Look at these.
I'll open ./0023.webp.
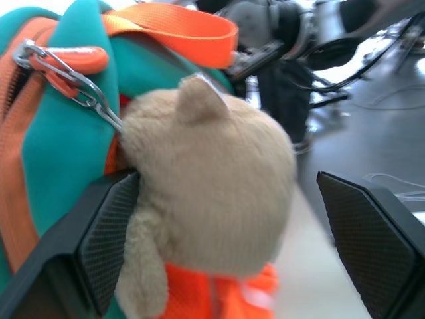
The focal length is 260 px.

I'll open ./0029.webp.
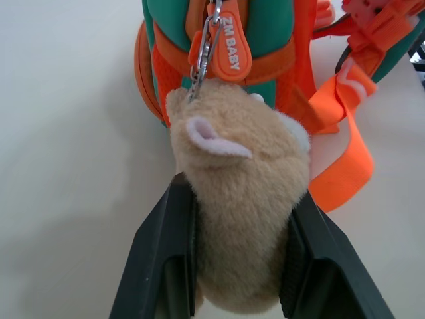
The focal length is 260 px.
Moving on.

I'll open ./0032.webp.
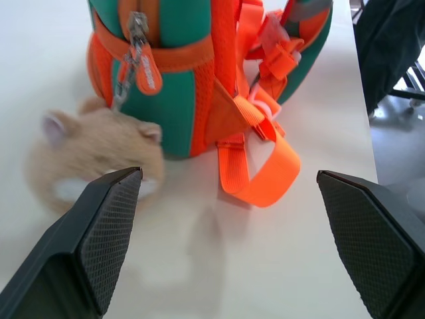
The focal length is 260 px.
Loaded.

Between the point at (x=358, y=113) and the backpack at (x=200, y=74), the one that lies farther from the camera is the point at (x=358, y=113).
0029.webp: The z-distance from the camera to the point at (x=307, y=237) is 0.059 metres.
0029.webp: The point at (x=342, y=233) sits 0.062 metres from the camera.
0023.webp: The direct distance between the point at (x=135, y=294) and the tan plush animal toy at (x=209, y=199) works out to 0.039 metres.
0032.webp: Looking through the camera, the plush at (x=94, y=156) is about 0.144 metres away.
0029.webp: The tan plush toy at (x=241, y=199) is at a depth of 0.064 metres.
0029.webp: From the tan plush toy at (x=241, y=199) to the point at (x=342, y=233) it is 0.025 metres.
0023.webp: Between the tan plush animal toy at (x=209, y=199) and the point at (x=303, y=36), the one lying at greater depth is the point at (x=303, y=36).
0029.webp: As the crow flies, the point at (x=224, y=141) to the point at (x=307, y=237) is 0.030 metres.
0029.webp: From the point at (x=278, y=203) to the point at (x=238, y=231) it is 0.012 metres.
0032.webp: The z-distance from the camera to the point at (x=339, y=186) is 0.090 metres.
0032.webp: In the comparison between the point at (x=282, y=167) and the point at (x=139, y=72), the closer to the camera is the point at (x=139, y=72).
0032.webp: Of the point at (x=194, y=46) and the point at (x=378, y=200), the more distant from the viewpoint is the point at (x=194, y=46).
